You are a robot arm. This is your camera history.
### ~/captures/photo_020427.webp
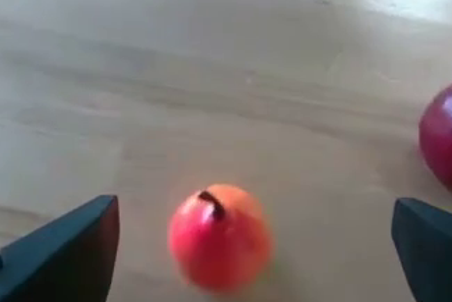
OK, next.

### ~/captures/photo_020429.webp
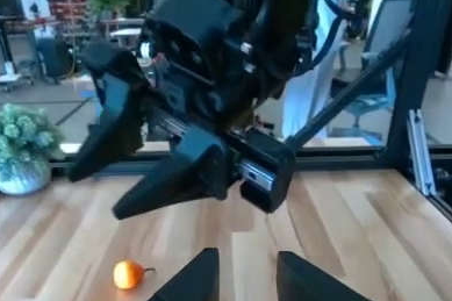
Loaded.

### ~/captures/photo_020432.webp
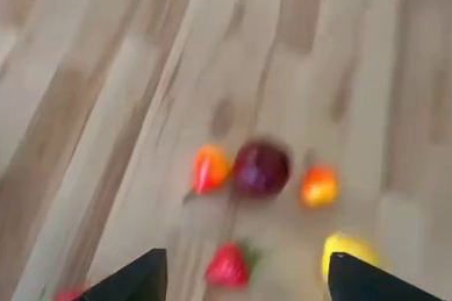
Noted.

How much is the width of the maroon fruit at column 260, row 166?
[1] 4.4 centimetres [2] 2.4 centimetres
1
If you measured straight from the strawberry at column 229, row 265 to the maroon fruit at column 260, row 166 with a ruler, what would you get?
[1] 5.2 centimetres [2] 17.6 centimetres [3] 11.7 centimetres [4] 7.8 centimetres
4
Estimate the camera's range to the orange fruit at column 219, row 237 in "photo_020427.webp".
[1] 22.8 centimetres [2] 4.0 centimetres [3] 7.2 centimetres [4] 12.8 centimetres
4
